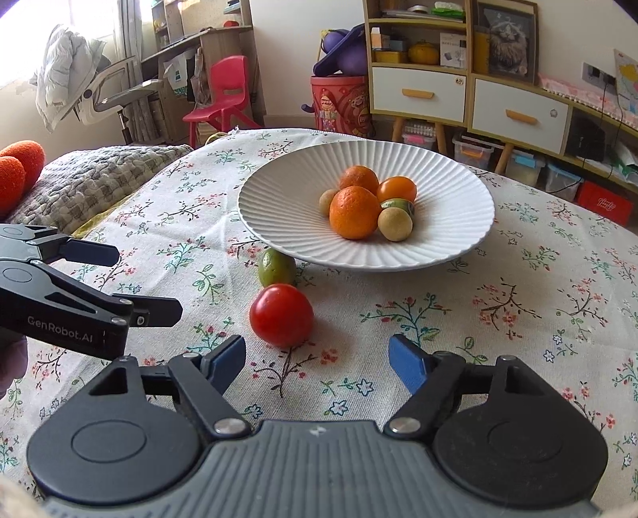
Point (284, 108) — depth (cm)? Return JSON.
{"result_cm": 154}
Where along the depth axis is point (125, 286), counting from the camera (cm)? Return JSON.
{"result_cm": 23}
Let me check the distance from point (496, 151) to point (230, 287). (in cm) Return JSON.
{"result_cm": 116}
